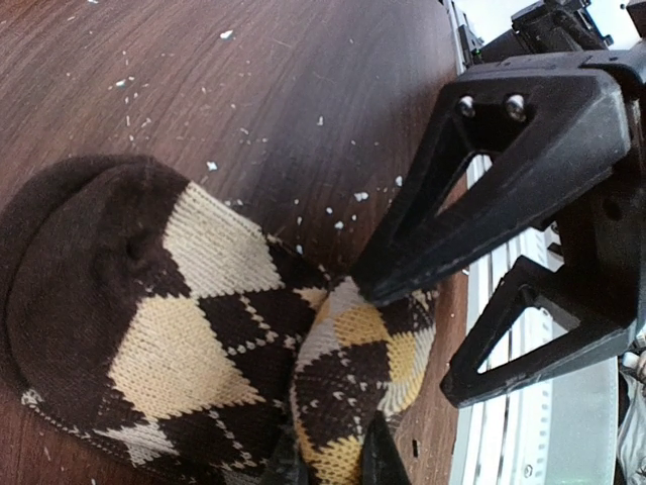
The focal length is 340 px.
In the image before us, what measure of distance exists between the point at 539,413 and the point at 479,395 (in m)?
0.17

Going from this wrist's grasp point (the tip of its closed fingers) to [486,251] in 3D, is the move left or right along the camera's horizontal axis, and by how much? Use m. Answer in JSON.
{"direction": "right", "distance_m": 0.035}

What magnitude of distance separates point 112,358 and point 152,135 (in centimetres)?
7.5

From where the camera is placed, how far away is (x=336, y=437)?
6.9 cm

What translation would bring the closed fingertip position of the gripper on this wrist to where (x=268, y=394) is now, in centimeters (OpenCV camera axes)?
(-2.0, -1.0, 0.1)

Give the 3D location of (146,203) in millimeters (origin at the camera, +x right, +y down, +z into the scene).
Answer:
(-53, -14, 86)

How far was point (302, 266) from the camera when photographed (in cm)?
11.7

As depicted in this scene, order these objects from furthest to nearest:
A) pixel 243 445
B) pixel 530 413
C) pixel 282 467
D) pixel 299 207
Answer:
1. pixel 530 413
2. pixel 299 207
3. pixel 243 445
4. pixel 282 467

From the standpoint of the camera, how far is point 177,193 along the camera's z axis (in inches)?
3.62

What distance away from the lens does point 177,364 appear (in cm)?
8.1

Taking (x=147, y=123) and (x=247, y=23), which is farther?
(x=247, y=23)

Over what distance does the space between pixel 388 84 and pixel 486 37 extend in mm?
383

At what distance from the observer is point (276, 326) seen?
0.10m

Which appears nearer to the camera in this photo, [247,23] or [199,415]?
[199,415]

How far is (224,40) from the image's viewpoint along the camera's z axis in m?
0.13

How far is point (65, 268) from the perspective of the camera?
69 millimetres

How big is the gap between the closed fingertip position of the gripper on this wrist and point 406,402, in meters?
0.02

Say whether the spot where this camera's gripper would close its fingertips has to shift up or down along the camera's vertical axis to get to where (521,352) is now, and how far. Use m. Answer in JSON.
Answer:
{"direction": "down", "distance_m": 0.019}

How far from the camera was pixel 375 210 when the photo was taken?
0.520 ft

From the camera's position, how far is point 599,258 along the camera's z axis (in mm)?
95

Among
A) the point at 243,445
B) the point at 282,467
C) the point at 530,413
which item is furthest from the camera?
the point at 530,413

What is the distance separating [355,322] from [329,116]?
0.11 m

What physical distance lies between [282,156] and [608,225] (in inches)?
4.82

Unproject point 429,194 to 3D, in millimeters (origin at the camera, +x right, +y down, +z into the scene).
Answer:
(29, -17, 96)

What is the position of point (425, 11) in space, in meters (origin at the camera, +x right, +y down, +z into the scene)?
(0.107, -0.276, 0.314)

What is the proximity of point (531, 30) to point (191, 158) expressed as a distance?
34.7cm
